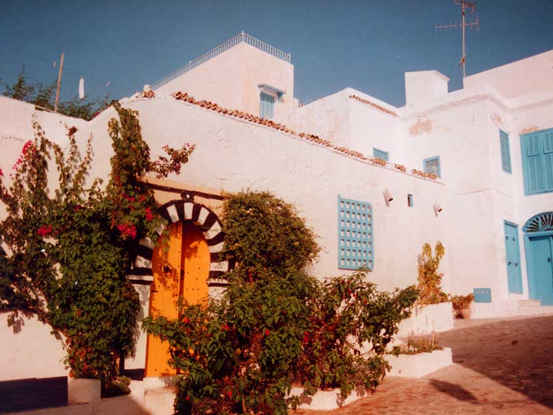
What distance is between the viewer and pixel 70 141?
275 inches

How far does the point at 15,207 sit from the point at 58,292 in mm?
1345

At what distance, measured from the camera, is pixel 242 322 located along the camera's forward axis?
5209mm

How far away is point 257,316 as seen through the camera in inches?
210

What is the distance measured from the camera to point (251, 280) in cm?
786

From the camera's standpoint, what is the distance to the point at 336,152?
10.8 m

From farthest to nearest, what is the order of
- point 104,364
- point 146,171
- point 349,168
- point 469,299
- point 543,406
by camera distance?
point 469,299 → point 349,168 → point 146,171 → point 104,364 → point 543,406

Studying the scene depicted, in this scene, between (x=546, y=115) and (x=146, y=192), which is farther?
(x=546, y=115)

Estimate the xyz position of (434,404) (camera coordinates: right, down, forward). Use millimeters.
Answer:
(1857, 2309, 5543)

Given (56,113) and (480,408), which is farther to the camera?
(56,113)

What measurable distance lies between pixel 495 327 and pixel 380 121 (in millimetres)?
8105

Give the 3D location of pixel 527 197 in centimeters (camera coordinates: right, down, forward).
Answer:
(799, -32, 1501)

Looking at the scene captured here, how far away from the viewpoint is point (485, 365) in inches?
284

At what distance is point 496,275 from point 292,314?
33.4 ft

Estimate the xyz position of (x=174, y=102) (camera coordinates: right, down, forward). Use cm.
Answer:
(-164, -170, 769)

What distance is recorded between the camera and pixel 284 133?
9585 millimetres

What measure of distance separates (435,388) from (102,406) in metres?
4.23

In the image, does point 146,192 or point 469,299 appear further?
point 469,299

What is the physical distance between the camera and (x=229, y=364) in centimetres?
524

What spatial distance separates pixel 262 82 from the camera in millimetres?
21463

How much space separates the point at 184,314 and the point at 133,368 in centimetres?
176

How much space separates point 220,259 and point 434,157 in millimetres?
10280

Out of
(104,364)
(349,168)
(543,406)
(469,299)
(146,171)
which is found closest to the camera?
(543,406)
